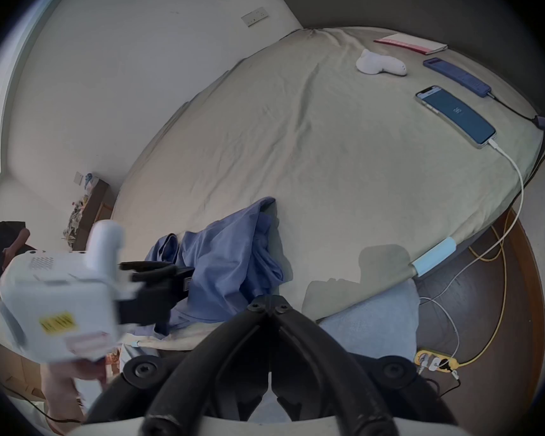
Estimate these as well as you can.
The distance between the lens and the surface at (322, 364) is 4.7 cm.
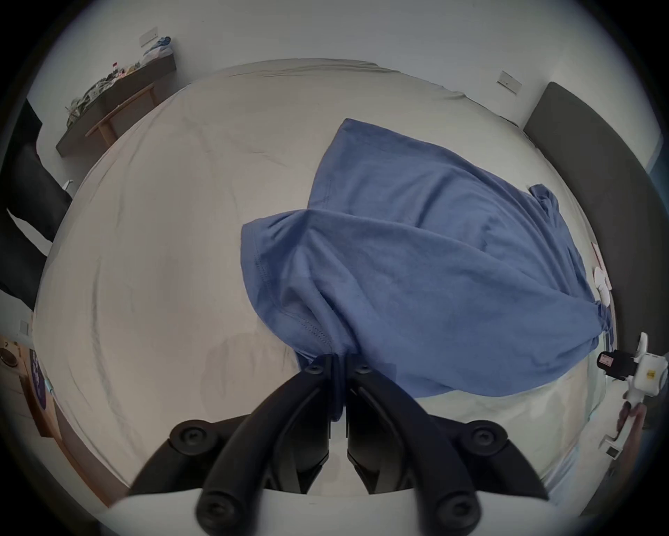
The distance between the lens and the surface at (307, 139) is 25.2 cm.
